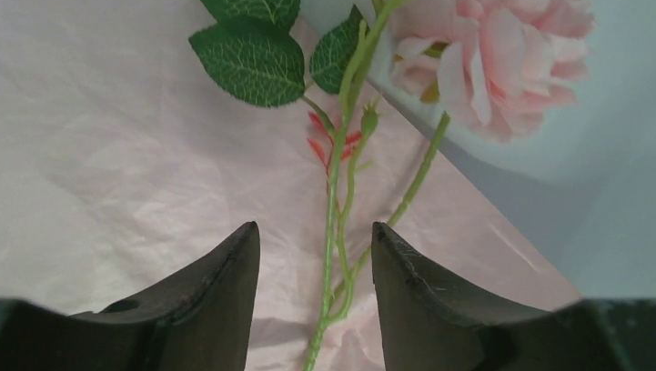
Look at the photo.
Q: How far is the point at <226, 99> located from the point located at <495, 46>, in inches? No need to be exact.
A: 4 inches
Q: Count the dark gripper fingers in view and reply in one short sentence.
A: There are two dark gripper fingers in view.
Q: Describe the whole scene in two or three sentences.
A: A green stem with leaves and a pale pink bloom lies across a sheet of pale pinkish material, with a light grey-blue surface showing at the right. Two dark gripper fingers reach in from the bottom of the view, one on each side of the main stem.
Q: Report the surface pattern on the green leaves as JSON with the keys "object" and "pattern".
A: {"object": "green leaves", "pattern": "branching veins"}
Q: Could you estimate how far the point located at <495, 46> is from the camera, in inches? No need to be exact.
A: 5 inches
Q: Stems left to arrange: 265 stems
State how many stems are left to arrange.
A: 265 stems
